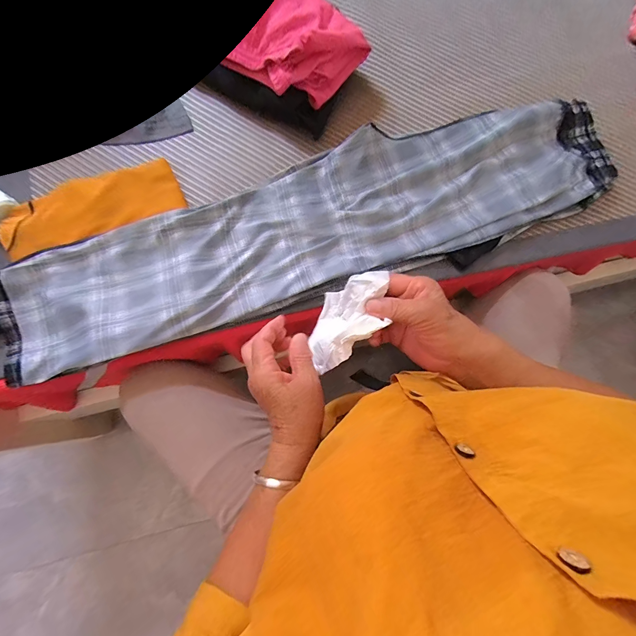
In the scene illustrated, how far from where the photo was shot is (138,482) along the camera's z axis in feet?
2.665

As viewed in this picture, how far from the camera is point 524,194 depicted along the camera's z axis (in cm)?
49.6

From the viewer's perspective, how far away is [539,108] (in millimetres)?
500

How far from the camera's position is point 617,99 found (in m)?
0.574

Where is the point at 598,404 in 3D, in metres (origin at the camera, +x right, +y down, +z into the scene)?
(0.199, 0.061, 0.230)

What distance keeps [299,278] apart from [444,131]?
12.89 inches

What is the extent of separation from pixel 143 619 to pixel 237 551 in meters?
0.762

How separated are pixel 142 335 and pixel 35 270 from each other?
17.3 cm

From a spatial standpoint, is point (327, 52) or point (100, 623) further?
point (100, 623)

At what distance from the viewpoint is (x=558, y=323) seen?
19.07 inches

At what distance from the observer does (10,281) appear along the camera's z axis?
1.402ft

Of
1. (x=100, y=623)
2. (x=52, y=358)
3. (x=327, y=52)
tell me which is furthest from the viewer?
(x=100, y=623)

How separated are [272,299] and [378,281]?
176mm

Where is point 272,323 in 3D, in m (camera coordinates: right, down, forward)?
(-0.048, 0.006, 0.350)

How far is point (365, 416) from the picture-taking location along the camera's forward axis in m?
0.270

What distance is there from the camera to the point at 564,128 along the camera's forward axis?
507mm

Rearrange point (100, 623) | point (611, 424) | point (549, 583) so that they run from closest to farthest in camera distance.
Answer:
point (549, 583) → point (611, 424) → point (100, 623)

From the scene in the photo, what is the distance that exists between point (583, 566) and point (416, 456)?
93mm

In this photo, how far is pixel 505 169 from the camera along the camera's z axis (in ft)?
1.646

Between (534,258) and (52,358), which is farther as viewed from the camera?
(534,258)

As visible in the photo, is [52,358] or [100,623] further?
[100,623]

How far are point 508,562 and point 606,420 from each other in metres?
0.124

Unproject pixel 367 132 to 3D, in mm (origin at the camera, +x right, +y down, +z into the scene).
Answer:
(74, -276, 499)
